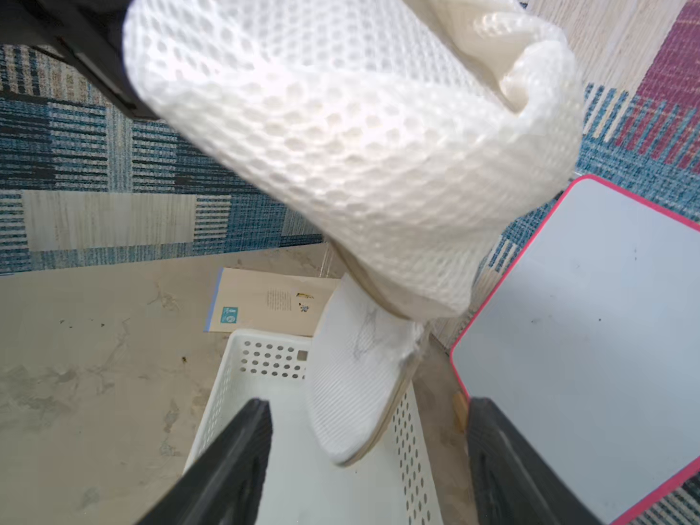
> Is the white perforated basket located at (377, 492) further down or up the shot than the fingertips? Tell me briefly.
The white perforated basket located at (377, 492) is further down in the shot.
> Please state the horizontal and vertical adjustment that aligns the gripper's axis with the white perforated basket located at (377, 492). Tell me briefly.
Go 0.3 in to the right and 14.3 in down.
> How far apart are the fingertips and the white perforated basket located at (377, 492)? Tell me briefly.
Something like 15.7 in.
